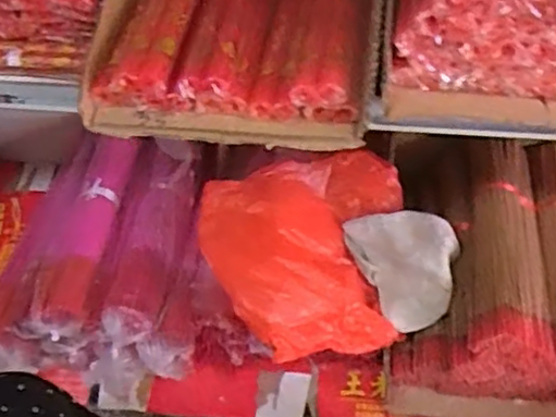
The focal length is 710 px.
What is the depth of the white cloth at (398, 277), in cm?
95.3
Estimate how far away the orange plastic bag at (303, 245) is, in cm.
99.5
